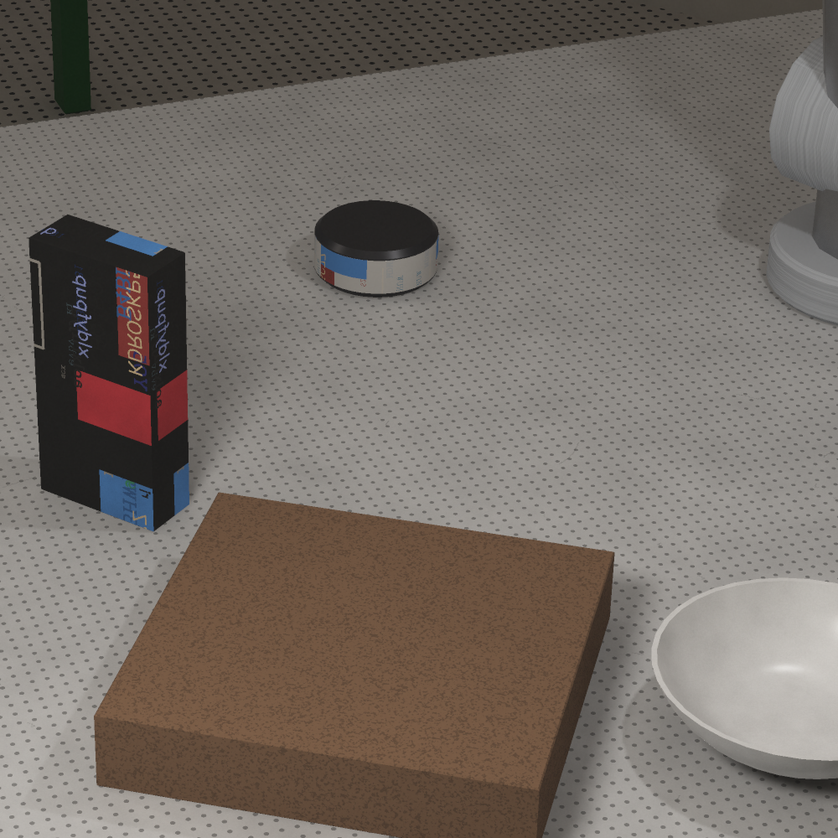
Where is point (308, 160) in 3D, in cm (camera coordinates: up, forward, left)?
(19.2, 208.0, 8.2)

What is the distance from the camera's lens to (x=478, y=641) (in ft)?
4.857

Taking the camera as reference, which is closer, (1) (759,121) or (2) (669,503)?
(2) (669,503)

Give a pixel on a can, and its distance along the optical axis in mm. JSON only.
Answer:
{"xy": [375, 248], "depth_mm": 1886}

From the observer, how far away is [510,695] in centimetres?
144.0

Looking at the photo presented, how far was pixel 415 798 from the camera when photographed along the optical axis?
139.5 centimetres

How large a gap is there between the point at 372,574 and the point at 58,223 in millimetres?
279

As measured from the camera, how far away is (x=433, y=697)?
143.7 cm

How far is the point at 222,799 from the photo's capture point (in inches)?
56.09

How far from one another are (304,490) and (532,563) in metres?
0.198

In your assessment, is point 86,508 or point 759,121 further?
point 759,121

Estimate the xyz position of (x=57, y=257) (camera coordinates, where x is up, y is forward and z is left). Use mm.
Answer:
(91, 1588, 205)

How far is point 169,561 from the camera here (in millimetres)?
1619

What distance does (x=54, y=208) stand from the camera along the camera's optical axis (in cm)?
200.2

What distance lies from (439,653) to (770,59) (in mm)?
936

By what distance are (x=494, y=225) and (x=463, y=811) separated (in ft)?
2.270

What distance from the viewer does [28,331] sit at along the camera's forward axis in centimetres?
184.7

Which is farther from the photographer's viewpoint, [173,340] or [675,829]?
[173,340]
